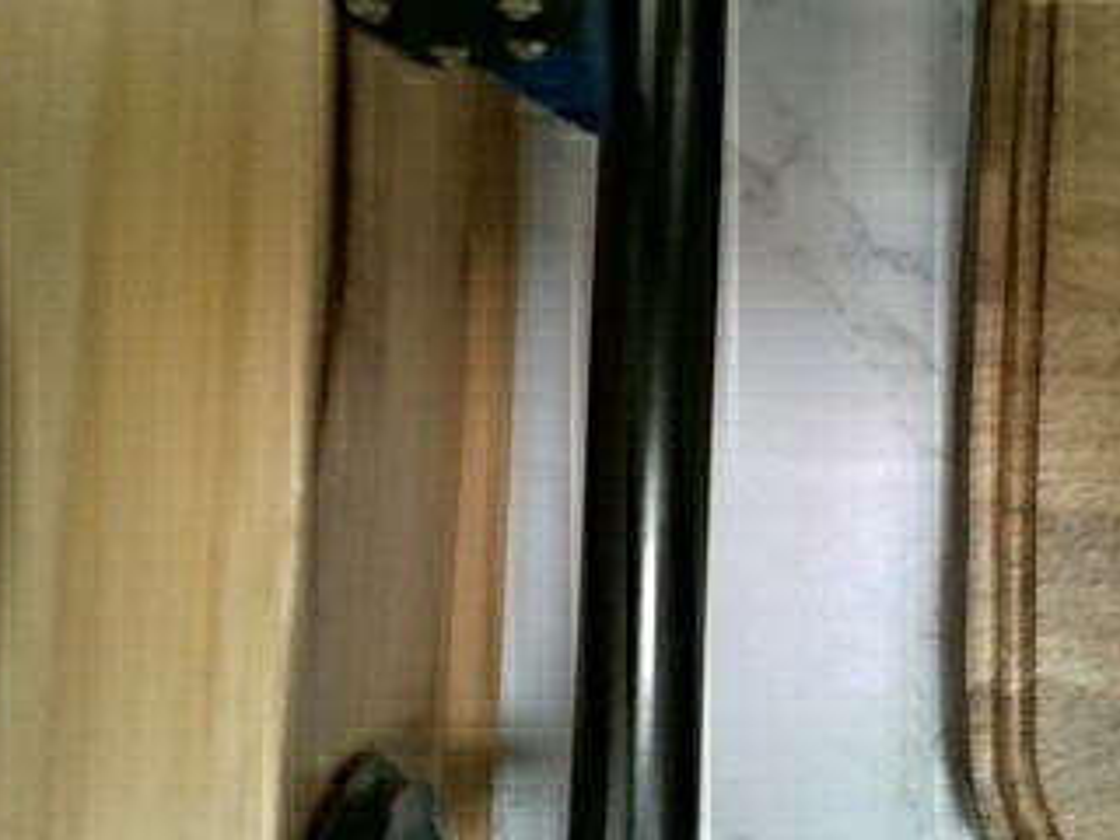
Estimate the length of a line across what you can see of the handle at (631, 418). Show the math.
True size ~ 1.9 cm
Endpoints: (589, 417), (708, 422)
Size in the image = sqrt((708 - 589)**2 + (422 - 417)**2) = 119 px
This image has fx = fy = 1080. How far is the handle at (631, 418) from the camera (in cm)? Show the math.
Distance = focal length * true size / size in the image = 1080 * 1.9 / 119 = 17.2 cm
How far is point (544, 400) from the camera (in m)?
0.26
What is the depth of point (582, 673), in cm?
17.4
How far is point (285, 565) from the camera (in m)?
0.14
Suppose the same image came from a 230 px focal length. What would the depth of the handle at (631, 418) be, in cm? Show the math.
Distance = focal length * true size / size in the image = 230 * 1.9 / 119 = 3.7 cm
